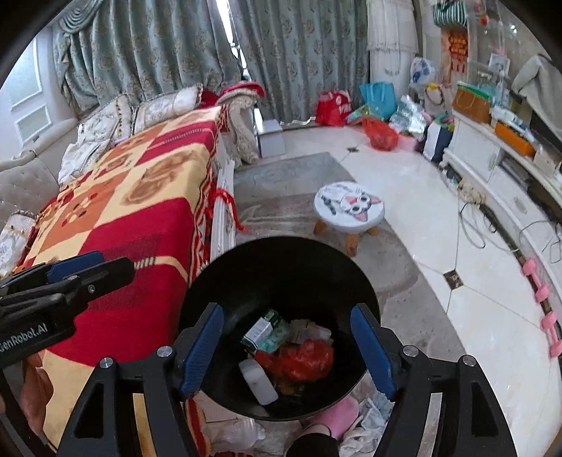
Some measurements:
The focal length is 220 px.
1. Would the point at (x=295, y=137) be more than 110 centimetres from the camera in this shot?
yep
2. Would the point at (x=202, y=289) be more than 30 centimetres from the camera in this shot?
nope
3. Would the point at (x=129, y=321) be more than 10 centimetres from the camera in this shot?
yep
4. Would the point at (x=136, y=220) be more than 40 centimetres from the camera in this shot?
nope
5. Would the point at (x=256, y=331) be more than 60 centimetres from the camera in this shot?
nope
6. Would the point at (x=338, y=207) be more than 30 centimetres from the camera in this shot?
yep
